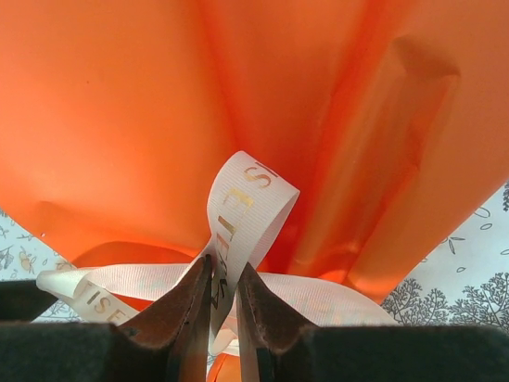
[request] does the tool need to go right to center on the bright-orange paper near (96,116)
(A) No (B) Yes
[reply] A
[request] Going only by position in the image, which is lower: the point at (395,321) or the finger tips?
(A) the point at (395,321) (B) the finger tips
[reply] A
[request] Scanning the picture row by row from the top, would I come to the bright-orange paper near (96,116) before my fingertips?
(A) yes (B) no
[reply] A
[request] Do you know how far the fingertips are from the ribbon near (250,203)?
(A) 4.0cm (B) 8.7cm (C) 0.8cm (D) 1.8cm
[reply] A
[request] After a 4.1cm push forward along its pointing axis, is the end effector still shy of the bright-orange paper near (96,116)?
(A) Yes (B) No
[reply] B
